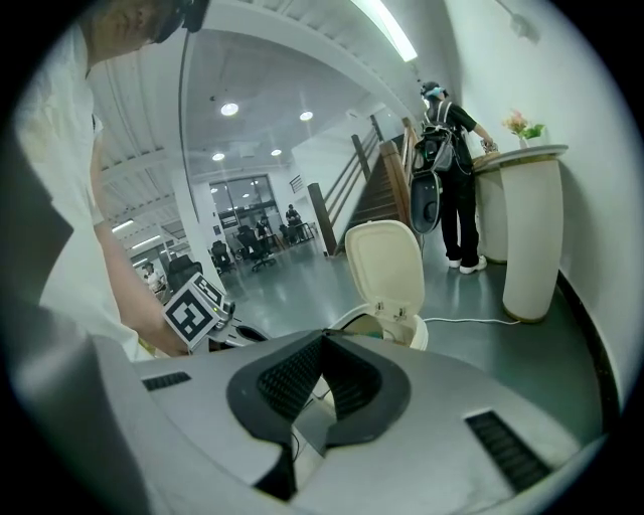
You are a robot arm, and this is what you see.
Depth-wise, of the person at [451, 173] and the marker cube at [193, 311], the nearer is the marker cube.
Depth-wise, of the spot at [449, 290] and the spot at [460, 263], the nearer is the spot at [449, 290].
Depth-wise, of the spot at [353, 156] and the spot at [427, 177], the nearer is the spot at [427, 177].
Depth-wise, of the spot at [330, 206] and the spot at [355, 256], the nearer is the spot at [355, 256].
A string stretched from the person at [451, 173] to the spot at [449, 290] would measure 32.6 inches.
